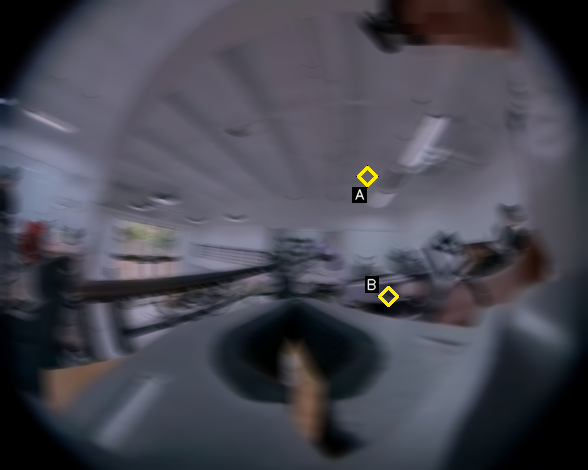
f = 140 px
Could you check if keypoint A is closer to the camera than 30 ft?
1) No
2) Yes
2) Yes

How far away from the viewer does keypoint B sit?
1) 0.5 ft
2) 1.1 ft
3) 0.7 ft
1) 0.5 ft

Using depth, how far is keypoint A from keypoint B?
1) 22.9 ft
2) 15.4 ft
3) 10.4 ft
2) 15.4 ft

